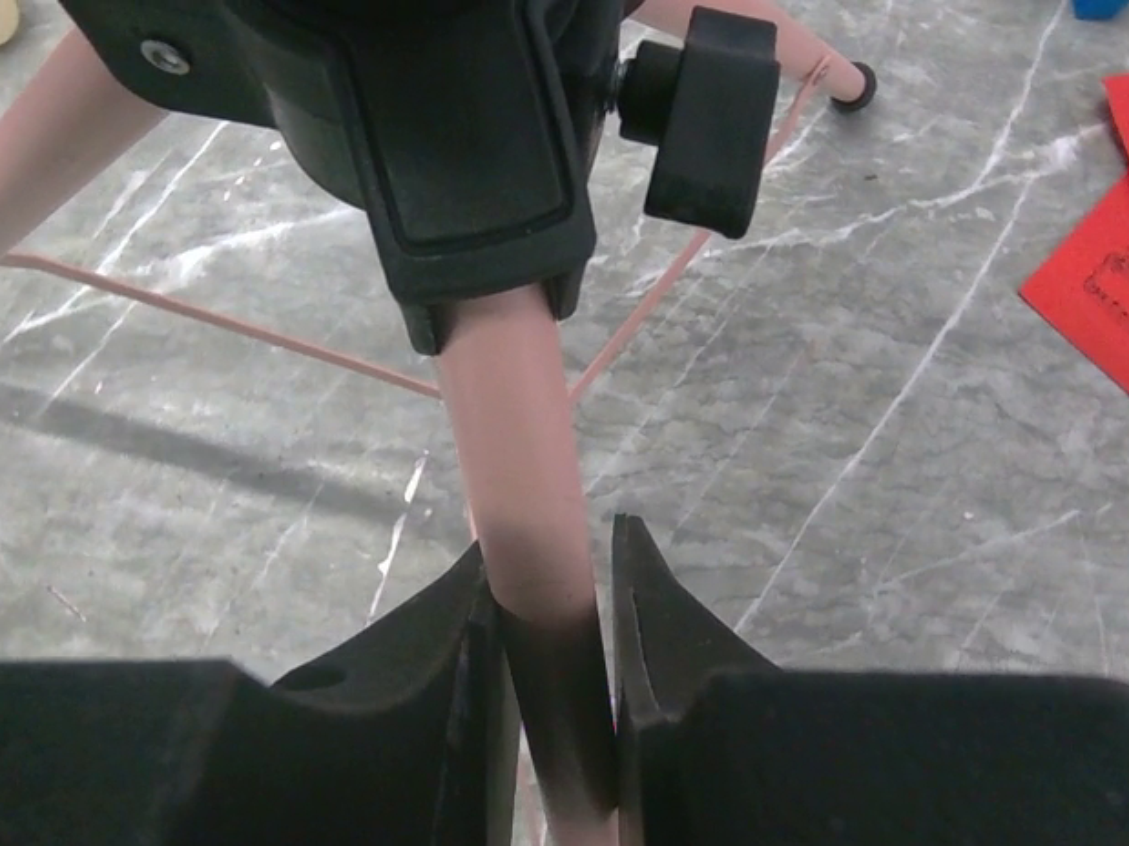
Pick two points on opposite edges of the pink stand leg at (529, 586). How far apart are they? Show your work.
Real span ≈ 1.4 cm
Endpoints: (492, 593), (591, 577)
Span in pixels = √((591 − 492)² + (593 − 577)²) = 100 px
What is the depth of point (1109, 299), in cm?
34.1
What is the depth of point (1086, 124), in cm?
36.5
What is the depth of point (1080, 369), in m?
0.333
